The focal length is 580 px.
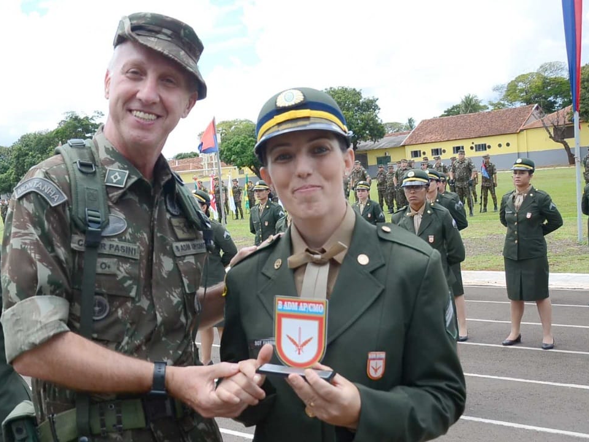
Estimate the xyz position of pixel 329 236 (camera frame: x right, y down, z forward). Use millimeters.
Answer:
(129, 57, 2145)

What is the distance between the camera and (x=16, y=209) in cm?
198

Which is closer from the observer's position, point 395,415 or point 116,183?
point 395,415

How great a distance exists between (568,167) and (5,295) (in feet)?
192

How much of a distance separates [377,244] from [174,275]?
82cm

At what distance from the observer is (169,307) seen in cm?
226

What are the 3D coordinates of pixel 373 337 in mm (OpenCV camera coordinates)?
(262, 386, 1929)

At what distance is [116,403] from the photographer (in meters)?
2.10

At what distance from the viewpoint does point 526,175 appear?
8.63 metres

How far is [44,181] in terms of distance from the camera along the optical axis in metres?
2.02

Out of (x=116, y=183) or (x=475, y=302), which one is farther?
(x=475, y=302)

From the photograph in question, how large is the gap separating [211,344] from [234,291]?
654cm

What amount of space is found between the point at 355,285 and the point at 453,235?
6.52 metres

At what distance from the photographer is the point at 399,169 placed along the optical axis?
94.7ft

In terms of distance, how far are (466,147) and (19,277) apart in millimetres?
69749

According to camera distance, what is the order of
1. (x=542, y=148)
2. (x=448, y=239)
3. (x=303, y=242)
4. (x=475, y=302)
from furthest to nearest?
(x=542, y=148)
(x=475, y=302)
(x=448, y=239)
(x=303, y=242)

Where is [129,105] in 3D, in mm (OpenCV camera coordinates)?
(-647, -450, 2266)

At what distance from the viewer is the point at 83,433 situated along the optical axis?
2.04 m

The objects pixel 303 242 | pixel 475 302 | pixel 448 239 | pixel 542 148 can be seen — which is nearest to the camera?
pixel 303 242

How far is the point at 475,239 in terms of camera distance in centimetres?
1854

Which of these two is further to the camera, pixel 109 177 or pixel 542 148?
pixel 542 148

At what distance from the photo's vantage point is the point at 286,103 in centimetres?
204

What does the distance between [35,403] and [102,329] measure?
1.43 ft
